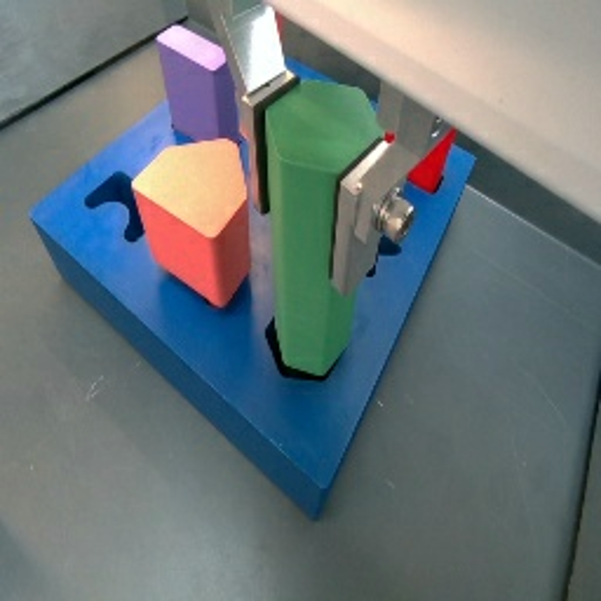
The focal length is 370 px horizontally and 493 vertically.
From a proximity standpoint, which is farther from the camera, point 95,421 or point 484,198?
point 484,198

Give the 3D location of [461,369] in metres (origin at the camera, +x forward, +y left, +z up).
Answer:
(0.256, -0.118, -0.037)

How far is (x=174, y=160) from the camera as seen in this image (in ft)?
0.617

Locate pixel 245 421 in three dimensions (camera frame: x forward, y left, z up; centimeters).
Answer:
(18.3, 2.4, -4.5)

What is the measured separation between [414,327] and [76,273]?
23.5cm

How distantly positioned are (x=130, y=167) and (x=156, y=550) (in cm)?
18.9

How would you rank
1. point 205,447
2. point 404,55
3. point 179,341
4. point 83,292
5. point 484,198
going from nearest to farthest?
point 404,55 → point 179,341 → point 205,447 → point 83,292 → point 484,198

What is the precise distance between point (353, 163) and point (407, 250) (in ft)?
0.438

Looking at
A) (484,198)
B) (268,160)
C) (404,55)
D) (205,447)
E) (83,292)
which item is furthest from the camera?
(484,198)

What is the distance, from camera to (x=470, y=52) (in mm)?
65

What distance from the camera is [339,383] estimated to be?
7.54 inches

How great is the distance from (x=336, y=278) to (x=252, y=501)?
126 millimetres

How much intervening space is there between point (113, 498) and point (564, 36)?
0.240 meters

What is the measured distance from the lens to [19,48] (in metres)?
0.361

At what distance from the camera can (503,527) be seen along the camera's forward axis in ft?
0.691

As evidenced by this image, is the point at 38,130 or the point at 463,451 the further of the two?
the point at 38,130

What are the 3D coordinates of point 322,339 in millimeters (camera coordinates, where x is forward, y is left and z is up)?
(167, -13, -13)

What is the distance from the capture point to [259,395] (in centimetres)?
18.6

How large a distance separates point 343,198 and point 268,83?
46 mm

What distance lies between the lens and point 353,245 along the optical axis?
12.3 cm

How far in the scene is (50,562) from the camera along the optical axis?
19.3cm

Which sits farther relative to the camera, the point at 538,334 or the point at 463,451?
the point at 538,334

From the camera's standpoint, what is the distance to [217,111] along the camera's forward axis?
0.808 ft
